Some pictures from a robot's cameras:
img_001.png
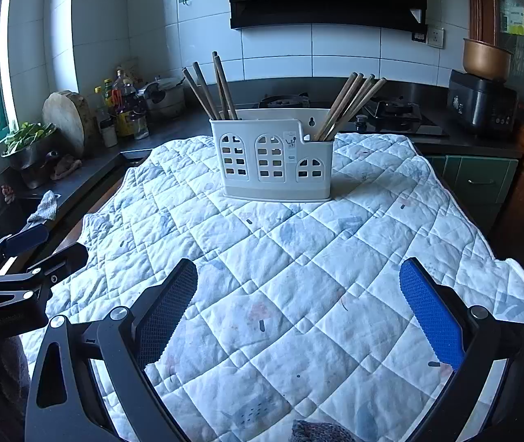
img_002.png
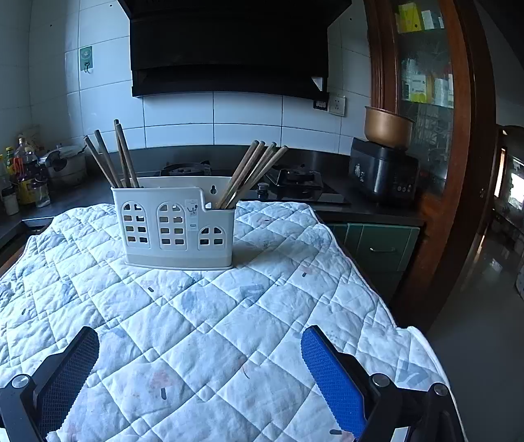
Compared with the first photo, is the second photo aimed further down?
no
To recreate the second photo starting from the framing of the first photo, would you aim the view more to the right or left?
right
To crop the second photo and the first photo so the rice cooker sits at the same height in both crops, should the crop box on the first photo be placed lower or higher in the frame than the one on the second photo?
higher
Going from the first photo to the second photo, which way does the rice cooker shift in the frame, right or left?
left
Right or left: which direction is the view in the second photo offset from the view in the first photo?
right
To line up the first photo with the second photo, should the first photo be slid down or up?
down
